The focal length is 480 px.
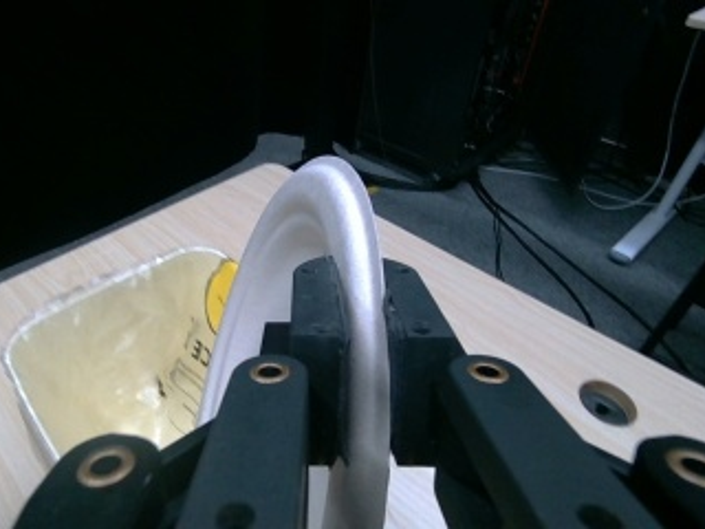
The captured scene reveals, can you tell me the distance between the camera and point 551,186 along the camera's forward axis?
1988mm

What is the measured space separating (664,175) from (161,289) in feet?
6.903

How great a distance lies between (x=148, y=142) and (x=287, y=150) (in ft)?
2.106

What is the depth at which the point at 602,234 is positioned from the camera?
175.7 cm

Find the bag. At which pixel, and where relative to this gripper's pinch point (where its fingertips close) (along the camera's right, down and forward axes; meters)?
(117, 349), offset (-0.174, 0.057, 0.231)

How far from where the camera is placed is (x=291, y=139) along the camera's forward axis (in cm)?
189.9

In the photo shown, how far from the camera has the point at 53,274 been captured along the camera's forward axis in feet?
1.703

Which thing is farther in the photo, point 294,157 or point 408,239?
point 294,157

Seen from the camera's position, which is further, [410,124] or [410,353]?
[410,124]

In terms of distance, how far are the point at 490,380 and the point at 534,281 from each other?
156.0cm

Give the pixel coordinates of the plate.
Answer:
(311, 236)

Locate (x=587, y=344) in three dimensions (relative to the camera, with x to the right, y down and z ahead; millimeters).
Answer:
(241, 83, 517)

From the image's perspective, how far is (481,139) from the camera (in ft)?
6.530

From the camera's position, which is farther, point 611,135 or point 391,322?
point 611,135

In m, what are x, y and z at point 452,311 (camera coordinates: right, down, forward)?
(0.108, 0.052, 0.535)

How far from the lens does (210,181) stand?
163.3 centimetres

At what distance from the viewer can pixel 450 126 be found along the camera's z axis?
1758 millimetres

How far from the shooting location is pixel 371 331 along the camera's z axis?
0.083m

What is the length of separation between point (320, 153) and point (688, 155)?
1347 millimetres
